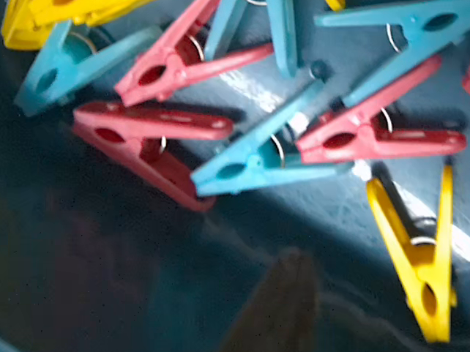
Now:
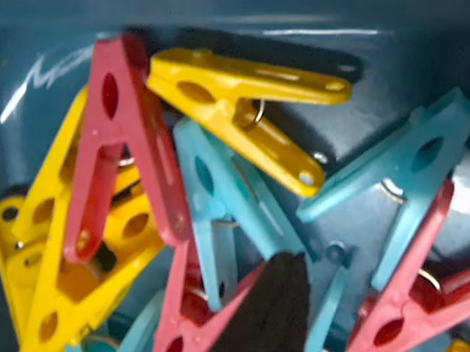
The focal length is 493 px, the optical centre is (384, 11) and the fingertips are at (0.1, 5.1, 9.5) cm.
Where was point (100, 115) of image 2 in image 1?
out of view
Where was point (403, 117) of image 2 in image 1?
out of view
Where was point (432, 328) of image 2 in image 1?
[373, 152]
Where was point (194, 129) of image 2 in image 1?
out of view
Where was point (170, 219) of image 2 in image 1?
out of view
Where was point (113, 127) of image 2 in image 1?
out of view
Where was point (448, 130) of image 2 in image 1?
[463, 13]
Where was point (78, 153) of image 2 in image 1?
out of view
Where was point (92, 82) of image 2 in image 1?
out of view
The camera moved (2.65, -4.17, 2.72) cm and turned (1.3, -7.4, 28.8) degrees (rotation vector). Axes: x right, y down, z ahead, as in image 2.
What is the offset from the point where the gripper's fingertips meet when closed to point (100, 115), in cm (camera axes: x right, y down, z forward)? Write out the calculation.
Same point in image 1: out of view, so can't triangulate
Estimated depth: about 13.7 cm
Right of the camera: about -7.9 cm
Down from the camera: about 2.7 cm
Offset = (right, down, depth) - fingertips = (-7.9, 2.7, 13.7) - (0.1, 5.1, 9.5) = (-8.0, -2.4, 4.2) cm
If I closed now, would that point be between the fingertips? no
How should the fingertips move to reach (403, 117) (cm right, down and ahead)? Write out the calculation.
Same point in image 1: out of view, so can't triangulate
Estimated depth: about 14.0 cm
Right of the camera: about 0.5 cm
Down from the camera: about 2.8 cm
Offset = (right, down, depth) - fingertips = (0.5, 2.8, 14.0) - (0.1, 5.1, 9.5) = (0.4, -2.3, 4.5) cm
If I closed now, would that point be between the fingertips? no
